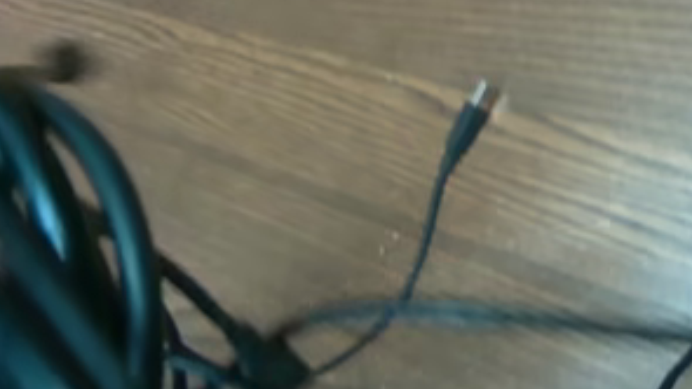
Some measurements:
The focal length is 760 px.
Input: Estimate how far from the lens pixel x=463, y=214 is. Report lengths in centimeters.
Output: 39.0
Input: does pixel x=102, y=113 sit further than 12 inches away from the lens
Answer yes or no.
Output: yes
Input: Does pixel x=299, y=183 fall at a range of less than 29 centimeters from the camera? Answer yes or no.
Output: no
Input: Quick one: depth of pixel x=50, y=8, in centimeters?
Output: 58.1
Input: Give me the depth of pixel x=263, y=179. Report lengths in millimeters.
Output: 459
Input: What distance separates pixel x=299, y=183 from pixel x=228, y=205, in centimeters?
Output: 5.0
